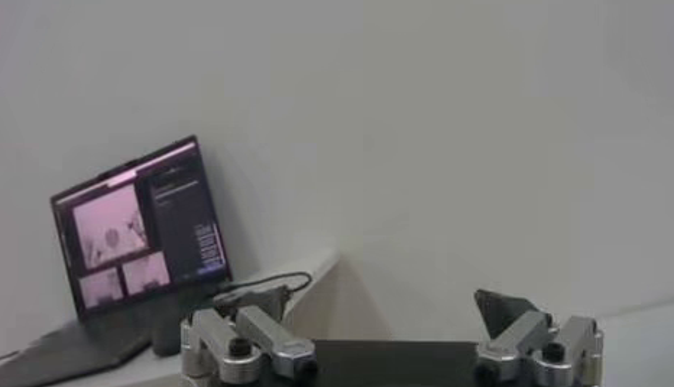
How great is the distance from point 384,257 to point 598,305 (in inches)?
12.45

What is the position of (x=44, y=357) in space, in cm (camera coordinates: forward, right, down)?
(75.7, -44.8, 25.1)

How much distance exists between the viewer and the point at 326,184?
31.15 inches

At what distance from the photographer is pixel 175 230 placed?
878mm

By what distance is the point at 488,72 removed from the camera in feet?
2.19

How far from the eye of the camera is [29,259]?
1093mm

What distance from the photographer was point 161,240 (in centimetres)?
89.3

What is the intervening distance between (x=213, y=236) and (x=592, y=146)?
2.022ft

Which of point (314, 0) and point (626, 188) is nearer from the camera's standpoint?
point (626, 188)

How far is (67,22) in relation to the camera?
38.01 inches

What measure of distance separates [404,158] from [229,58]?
35.6 cm

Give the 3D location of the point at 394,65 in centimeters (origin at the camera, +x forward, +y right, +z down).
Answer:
(72.0, 8.8, -19.5)

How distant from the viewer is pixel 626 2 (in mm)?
588

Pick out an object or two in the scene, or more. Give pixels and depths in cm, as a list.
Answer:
- laptop [141, 237]: 91.5 cm

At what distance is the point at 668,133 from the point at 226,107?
679 millimetres

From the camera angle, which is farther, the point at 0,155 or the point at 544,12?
the point at 0,155

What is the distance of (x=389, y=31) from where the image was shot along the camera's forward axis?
0.72 m

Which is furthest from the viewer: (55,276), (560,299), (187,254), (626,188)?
(55,276)
